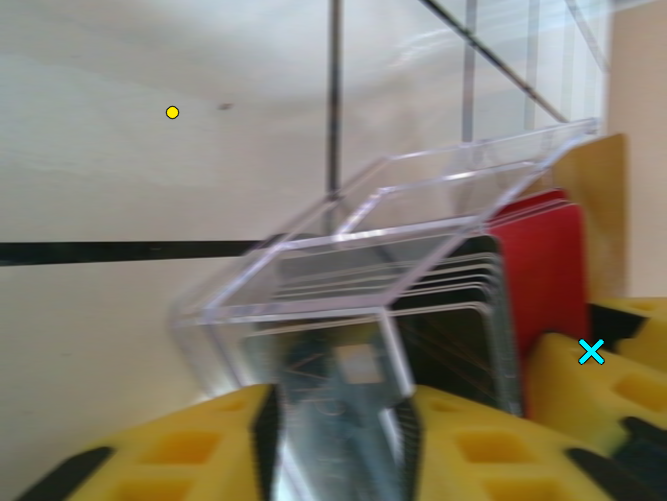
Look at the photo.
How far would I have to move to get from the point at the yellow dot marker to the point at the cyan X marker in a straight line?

4.6in

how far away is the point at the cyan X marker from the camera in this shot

4.1in

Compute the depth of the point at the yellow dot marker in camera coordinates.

3.5in

